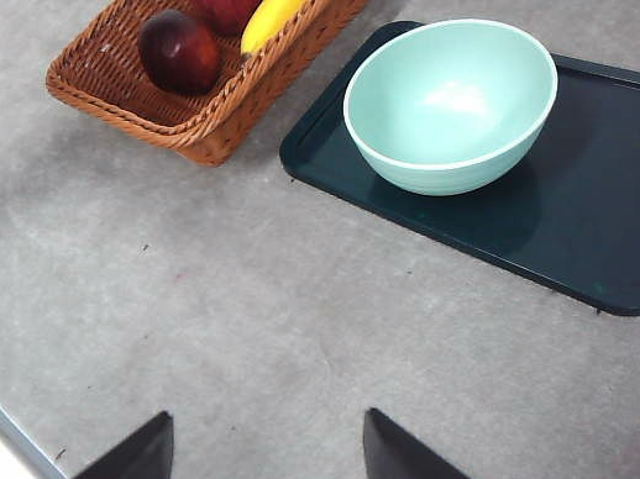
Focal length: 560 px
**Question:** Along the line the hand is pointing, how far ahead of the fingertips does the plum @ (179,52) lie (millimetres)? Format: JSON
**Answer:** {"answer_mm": 370}

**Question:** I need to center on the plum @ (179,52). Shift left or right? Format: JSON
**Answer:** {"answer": "left"}

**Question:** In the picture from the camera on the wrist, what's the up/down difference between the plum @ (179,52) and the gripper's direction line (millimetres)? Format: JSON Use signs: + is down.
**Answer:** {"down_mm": -91}

